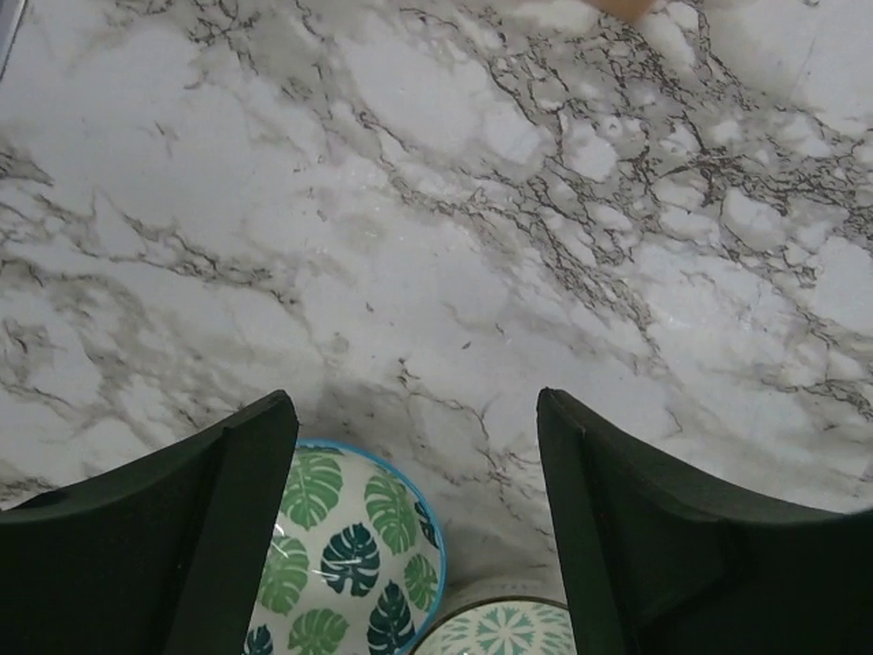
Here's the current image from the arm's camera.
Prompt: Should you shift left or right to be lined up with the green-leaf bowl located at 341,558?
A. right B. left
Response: B. left

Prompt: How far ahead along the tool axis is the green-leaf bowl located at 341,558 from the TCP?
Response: 1.2 centimetres

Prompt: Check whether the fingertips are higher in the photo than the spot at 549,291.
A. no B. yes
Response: A. no

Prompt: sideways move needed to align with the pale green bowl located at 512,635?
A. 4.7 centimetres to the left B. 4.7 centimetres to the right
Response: B. 4.7 centimetres to the right

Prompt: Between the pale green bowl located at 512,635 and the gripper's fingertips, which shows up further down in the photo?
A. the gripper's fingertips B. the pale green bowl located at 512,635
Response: B. the pale green bowl located at 512,635

